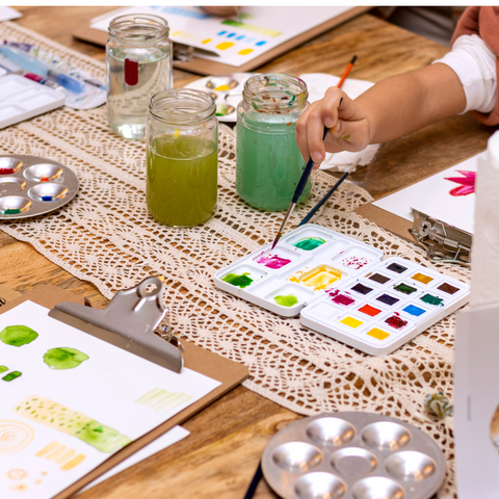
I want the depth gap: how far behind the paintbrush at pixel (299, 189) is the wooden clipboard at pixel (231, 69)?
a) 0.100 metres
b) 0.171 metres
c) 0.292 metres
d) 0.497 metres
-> c
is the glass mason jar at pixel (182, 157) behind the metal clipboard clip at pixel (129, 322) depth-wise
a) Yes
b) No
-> a
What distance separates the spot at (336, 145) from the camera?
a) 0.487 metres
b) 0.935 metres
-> b
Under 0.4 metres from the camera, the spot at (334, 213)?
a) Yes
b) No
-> b
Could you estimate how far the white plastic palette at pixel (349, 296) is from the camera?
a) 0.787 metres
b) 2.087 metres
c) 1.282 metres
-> a
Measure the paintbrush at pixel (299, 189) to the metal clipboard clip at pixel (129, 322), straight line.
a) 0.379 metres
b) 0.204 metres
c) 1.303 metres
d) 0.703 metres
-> b
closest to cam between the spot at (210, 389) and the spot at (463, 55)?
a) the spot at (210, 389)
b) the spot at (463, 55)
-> a
